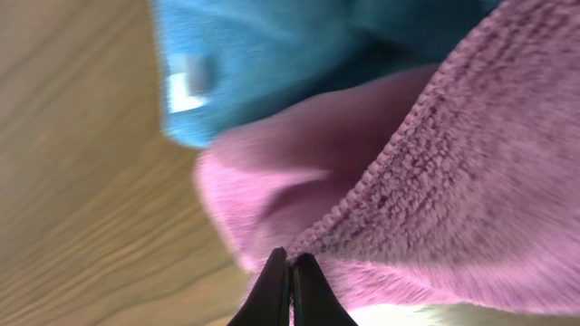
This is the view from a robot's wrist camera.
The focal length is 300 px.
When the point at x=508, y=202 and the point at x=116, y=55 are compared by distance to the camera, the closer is the point at x=508, y=202.
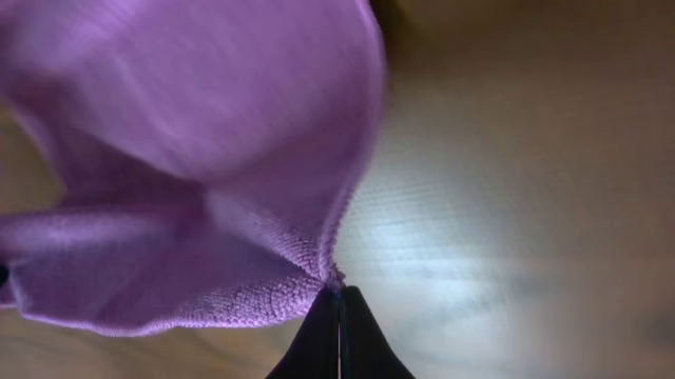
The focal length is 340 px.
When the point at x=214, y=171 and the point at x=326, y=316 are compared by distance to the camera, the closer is the point at x=326, y=316.
